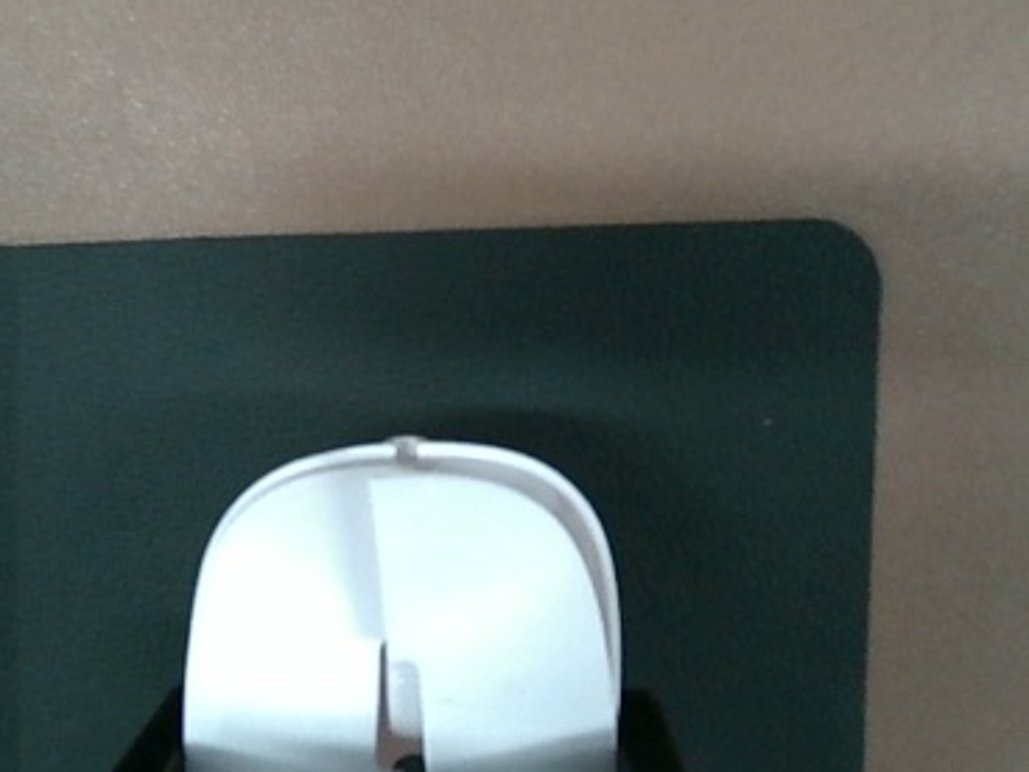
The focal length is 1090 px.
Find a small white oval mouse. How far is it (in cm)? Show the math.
Location: (404, 658)
Opposite edges: (185, 734), (613, 734)
Span in pixels = 613 - 185 = 428 px
Real span ≈ 5.3 cm
Distance = focal length * real span / span in pixels = 1090 * 5.3 / 428 = 13.5 cm
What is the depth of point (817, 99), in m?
0.17
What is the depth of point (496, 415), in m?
0.18
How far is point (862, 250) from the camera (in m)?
0.17
